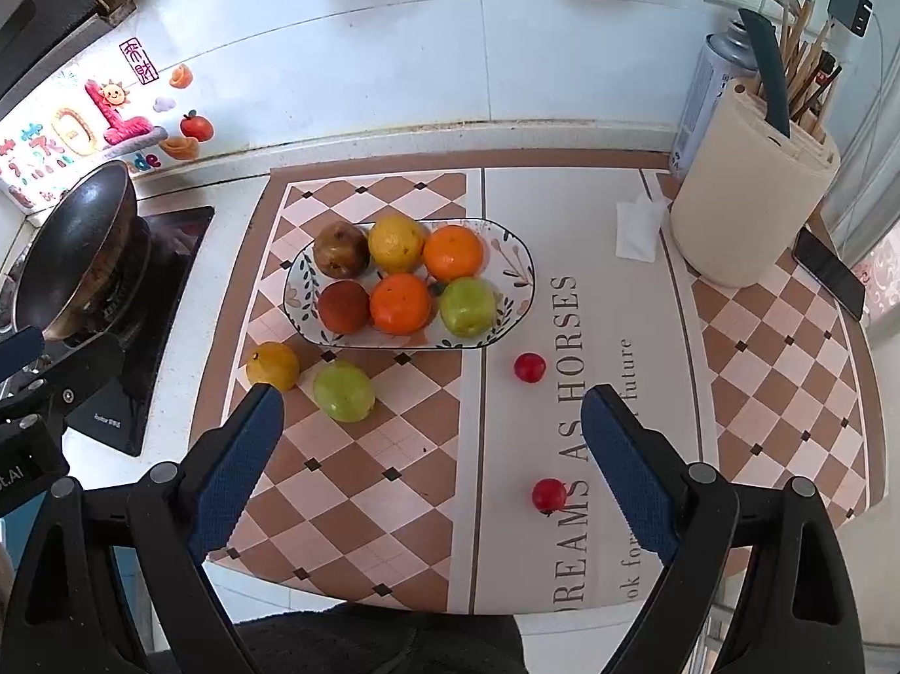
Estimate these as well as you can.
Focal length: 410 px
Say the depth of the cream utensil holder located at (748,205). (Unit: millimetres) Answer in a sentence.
The estimated depth of the cream utensil holder located at (748,205) from the camera is 305 mm.
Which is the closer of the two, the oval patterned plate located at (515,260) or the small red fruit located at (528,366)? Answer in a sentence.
Between the small red fruit located at (528,366) and the oval patterned plate located at (515,260), the nearer to the camera turns out to be the small red fruit.
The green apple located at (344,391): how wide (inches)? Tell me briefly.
The green apple located at (344,391) is roughly 2.5 in across.
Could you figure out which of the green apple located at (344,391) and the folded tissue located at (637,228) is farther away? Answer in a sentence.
When the green apple located at (344,391) and the folded tissue located at (637,228) are compared by camera distance, the farther is the folded tissue.
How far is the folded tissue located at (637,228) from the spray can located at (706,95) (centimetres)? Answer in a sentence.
A string stretched from the folded tissue located at (637,228) to the spray can located at (706,95) would measure 18.9 cm.
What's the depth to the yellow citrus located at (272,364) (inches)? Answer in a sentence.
In camera coordinates, the yellow citrus located at (272,364) has a depth of 14.9 in.
